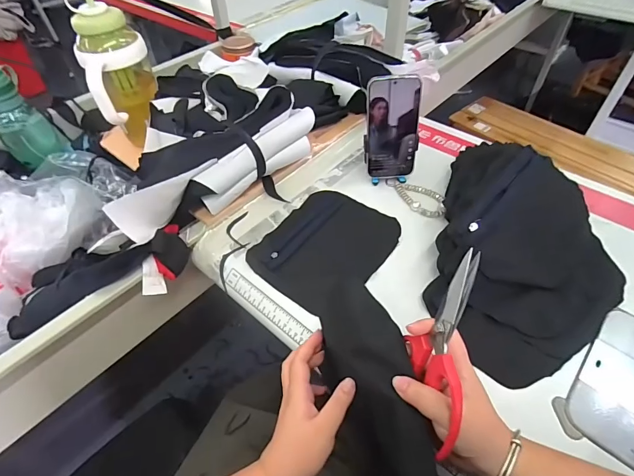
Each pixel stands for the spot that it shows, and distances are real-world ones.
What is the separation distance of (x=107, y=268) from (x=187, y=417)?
33.8 centimetres

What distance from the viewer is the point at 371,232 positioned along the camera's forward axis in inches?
22.32

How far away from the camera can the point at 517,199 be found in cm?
47.1

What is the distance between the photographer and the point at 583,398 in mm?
403

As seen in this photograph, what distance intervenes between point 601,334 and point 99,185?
0.88 meters

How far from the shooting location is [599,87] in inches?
78.77

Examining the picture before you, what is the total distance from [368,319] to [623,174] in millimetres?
1109

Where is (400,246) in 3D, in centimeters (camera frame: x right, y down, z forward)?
(12.5, 1.3, 55.0)

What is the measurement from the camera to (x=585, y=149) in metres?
1.12

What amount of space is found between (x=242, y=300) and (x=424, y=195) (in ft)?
1.11

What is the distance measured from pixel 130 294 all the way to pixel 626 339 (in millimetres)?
650

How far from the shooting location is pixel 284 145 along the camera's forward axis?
61.2cm

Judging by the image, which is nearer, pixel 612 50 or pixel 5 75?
pixel 5 75

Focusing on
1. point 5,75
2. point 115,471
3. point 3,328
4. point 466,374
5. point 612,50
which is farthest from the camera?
point 612,50

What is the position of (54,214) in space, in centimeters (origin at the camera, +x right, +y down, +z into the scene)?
(-42.6, -3.9, 59.8)

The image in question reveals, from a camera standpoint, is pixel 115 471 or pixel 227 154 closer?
pixel 227 154

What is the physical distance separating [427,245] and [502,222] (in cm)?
11.4

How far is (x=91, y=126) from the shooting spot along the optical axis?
87.7cm

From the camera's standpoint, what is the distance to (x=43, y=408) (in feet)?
1.77

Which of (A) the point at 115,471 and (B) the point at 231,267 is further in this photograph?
(A) the point at 115,471

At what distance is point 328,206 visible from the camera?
611 millimetres

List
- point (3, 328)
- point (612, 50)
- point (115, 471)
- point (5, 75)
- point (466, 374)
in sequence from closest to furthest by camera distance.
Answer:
point (466, 374) < point (3, 328) < point (115, 471) < point (5, 75) < point (612, 50)

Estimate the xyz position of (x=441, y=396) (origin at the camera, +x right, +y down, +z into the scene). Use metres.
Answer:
(0.105, 0.134, 0.310)
